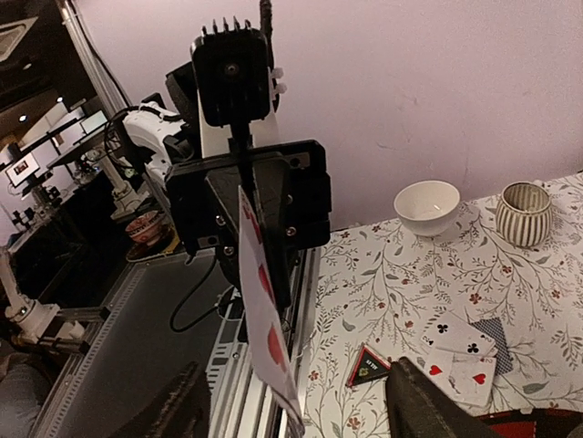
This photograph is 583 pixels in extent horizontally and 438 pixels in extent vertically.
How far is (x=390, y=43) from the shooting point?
0.470 metres

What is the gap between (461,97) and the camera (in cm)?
50.0

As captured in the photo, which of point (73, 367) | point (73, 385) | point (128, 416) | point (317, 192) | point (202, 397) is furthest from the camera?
point (73, 367)

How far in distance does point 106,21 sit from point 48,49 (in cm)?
21.1

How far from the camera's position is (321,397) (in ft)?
1.163

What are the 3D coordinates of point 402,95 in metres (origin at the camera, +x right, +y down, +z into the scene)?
(0.202, -0.225, 0.522)

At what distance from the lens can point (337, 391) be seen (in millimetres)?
353

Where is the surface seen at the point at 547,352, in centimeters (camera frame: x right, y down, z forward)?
(31.3, 16.6, 26.6)

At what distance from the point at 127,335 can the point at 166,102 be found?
1.659 ft

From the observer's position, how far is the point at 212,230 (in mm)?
190

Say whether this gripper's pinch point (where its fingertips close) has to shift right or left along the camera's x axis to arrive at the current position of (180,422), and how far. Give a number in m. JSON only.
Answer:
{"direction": "left", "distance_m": 0.033}

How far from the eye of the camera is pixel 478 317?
1.168 ft

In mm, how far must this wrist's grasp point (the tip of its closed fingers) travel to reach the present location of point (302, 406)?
321

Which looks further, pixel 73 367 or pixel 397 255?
pixel 73 367

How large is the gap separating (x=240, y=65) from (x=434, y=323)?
15.41 inches

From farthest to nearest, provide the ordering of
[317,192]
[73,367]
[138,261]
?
[138,261] > [73,367] > [317,192]

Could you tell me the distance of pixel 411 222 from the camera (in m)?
0.481

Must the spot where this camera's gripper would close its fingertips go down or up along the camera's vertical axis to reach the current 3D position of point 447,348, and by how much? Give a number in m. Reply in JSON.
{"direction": "down", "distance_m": 0.112}

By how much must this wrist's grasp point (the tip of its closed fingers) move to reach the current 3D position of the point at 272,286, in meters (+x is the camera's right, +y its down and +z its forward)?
(-0.009, -0.024, 0.031)

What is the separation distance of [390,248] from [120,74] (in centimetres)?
65.2

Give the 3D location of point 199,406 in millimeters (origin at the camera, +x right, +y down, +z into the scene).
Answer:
(-30, 61, 85)

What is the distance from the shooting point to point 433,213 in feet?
1.731

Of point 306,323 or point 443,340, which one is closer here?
point 443,340

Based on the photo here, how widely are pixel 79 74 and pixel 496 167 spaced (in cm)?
95.8

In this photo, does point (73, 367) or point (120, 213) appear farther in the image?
point (120, 213)

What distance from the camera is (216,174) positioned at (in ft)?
0.532

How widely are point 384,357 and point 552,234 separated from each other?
351mm
